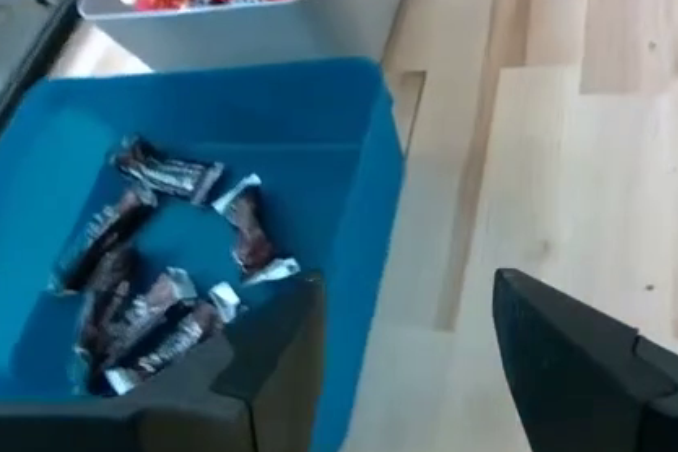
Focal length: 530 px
Could you tell me how far to the left or right the teal tray at 368,226 is from the fingers? Left 0.3 inches
How far is the teal tray at 368,226 in front of your fingers, counting only the gripper's forward direction? 4.8 inches
